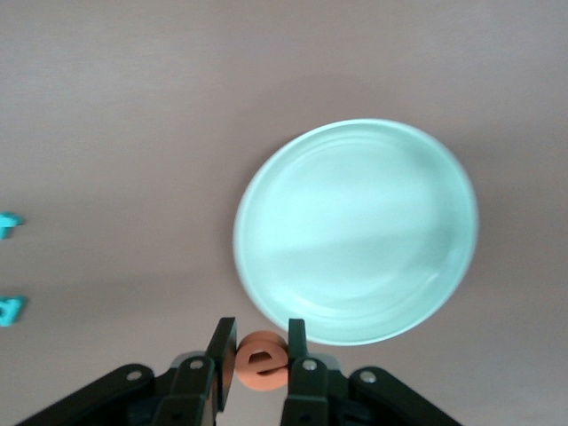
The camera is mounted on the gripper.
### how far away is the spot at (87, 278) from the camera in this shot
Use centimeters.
31 centimeters

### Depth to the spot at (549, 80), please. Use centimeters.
27 centimeters

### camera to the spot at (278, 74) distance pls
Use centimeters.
26 centimeters

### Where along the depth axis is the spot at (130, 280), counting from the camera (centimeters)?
31 centimeters

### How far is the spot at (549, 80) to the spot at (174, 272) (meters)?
0.35 meters

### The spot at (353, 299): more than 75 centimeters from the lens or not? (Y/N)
N

